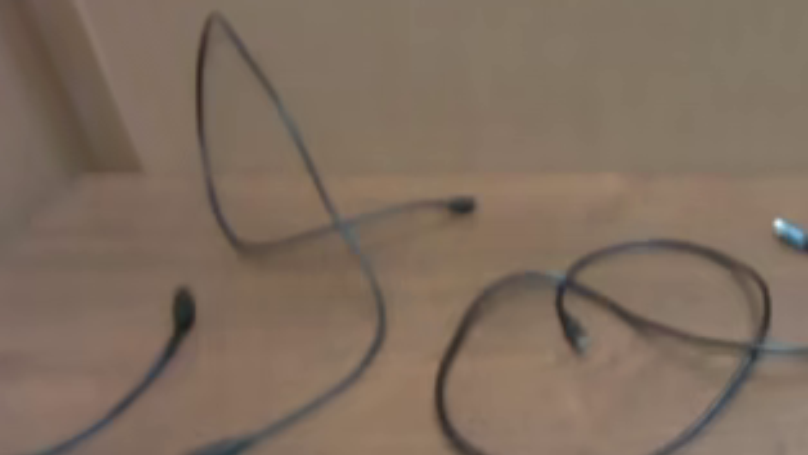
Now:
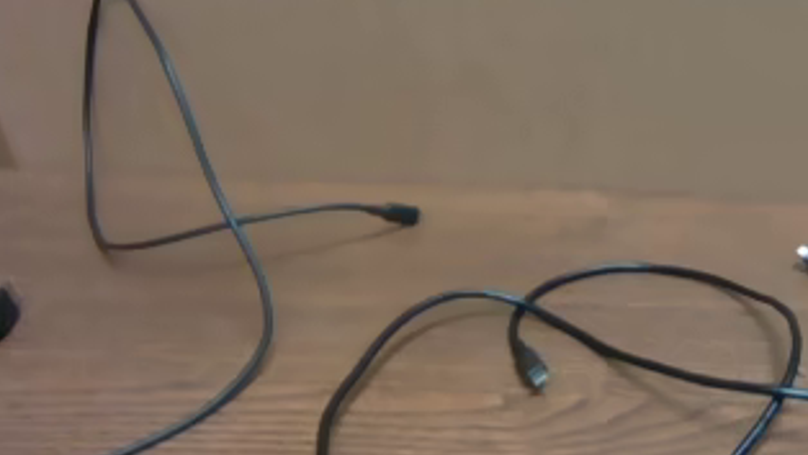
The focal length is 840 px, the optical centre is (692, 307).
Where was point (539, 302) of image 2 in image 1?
[576, 276]
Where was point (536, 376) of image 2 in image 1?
[580, 340]
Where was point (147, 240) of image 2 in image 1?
[272, 240]
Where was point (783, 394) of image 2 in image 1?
[757, 349]
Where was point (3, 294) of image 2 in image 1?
[185, 295]
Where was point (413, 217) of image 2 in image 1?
[472, 206]
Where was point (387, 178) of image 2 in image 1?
[443, 168]
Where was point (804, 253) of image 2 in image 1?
[779, 226]
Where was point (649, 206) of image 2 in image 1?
[657, 185]
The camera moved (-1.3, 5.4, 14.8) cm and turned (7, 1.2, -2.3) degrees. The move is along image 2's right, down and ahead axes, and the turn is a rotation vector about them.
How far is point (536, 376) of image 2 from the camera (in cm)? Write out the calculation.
Match in image 1: (580, 340)
Lens distortion: small
With the camera's turn undone = (580, 340) rotated by (-7, -1.2, 2.3) degrees = (557, 439)
Parallax in y = 439 - 376 = 63 px
Pixels from centre = 439 - 307 = 132 px
Depth = (focal length * move down - pixels from centre * move ahead) / parallax = (840 * 5.4 - 132 * 14.8) / 63 = (4536 - 1953.6) / 63 = 2582.4 / 63 = 41.0 cm
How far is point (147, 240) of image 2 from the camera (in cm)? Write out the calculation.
Match in image 1: (272, 240)
Lens distortion: small
With the camera's turn undone = (272, 240) rotated by (-7, -1.2, 2.3) degrees = (252, 325)
Parallax in x = 252 - 147 = 105 px
Pixels from centre = 252 - 692 = -440 px
Depth = (focal length * move right - pixels from centre * move ahead) / parallax = (840 * (-1.3) - (-440) * 14.8) / 105 = (-1092 - (-6512)) / 105 = 5420 / 105 = 51.6 cm
